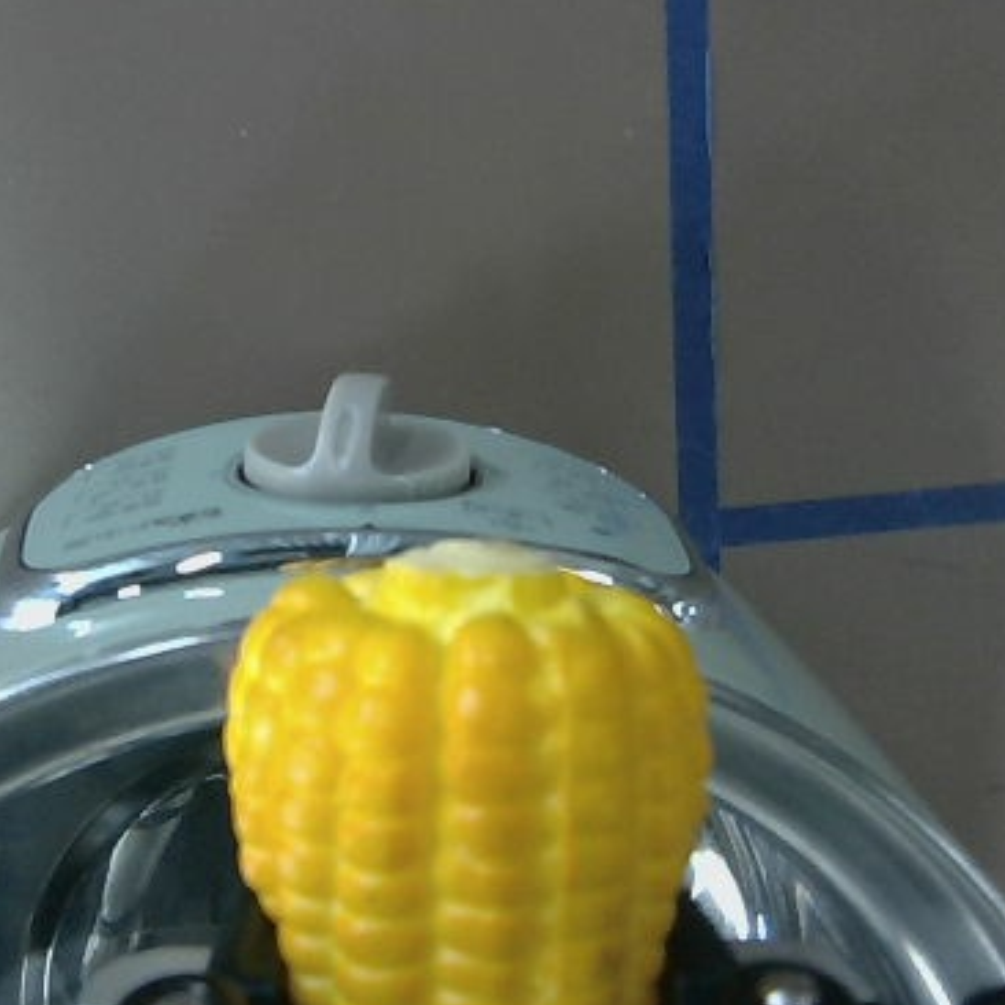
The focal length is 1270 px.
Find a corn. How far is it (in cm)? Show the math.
Location: (468, 742)
Opposite edges: (234, 812), (704, 812)
Size in pixels = 704 − 234 = 470 px
Physical size ≈ 4.5 cm
Depth = focal length × physical size ÷ size in pixels = 1270 × 4.5 ÷ 470 = 12.2 cm
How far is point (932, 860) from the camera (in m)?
0.176
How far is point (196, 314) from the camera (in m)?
0.294
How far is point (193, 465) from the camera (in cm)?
21.8
